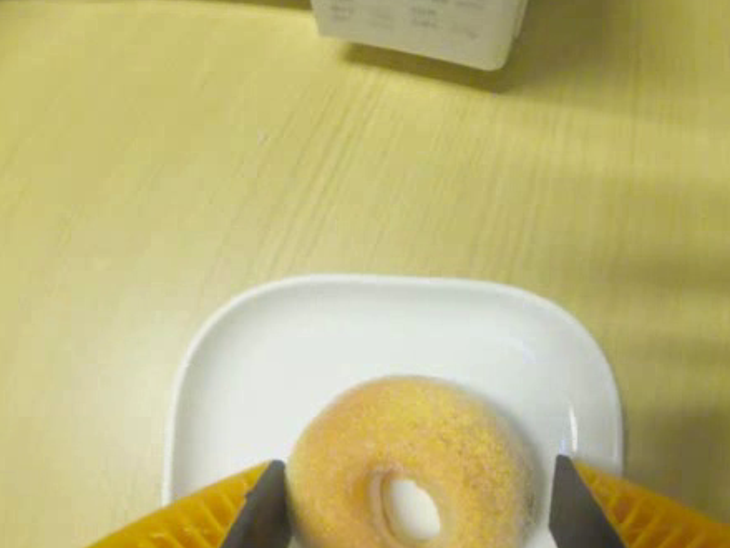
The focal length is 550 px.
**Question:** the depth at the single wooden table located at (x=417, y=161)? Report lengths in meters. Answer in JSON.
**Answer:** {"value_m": 0.194}

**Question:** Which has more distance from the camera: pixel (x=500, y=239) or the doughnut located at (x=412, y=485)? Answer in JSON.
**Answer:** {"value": "pixel (x=500, y=239)"}

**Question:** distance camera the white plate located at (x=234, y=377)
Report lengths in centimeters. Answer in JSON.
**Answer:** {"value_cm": 16.8}

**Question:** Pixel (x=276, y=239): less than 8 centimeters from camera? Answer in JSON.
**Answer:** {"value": false}

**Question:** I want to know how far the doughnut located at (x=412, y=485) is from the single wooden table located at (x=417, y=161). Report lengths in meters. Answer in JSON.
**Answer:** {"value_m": 0.128}

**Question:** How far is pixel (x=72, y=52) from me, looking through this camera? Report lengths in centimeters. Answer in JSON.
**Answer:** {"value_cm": 24.5}

